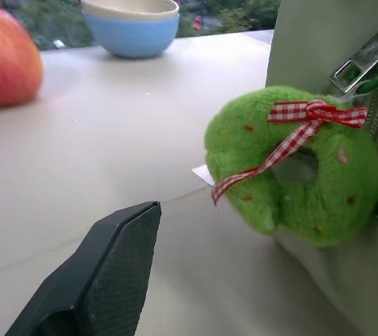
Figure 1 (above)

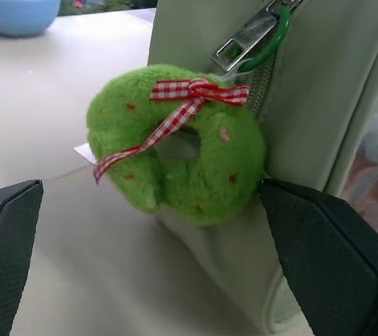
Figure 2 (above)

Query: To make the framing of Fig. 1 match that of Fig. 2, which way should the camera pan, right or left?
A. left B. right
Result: B
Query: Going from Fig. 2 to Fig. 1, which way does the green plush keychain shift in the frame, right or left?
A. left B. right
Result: B
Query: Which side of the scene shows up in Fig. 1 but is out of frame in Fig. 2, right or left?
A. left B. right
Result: A
